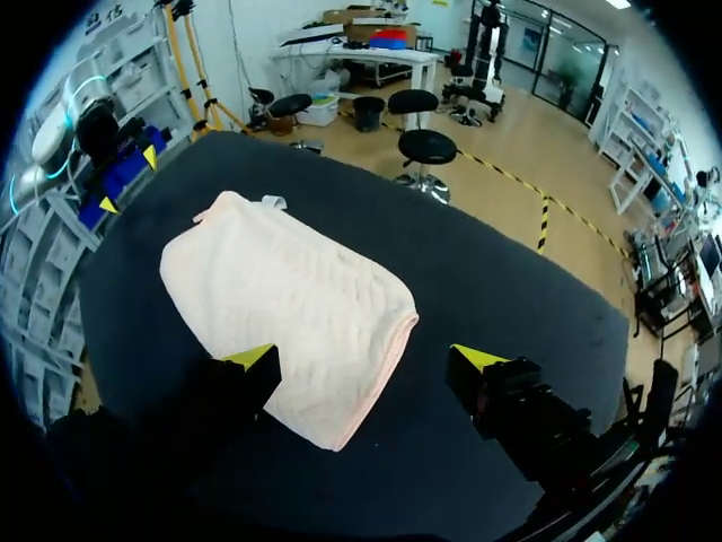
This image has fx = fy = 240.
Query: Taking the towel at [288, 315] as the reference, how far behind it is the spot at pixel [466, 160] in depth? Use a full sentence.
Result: Behind the towel at [288, 315], at a greater camera distance, sits the spot at pixel [466, 160], by 123.2 cm.
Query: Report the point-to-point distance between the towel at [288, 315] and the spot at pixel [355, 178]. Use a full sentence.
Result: The spot at pixel [355, 178] lies at a distance from the towel at [288, 315] of about 24.3 cm.
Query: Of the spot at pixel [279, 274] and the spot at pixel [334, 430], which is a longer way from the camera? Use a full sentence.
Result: Of the pair the spot at pixel [279, 274] and the spot at pixel [334, 430], the one farther out is the spot at pixel [279, 274].
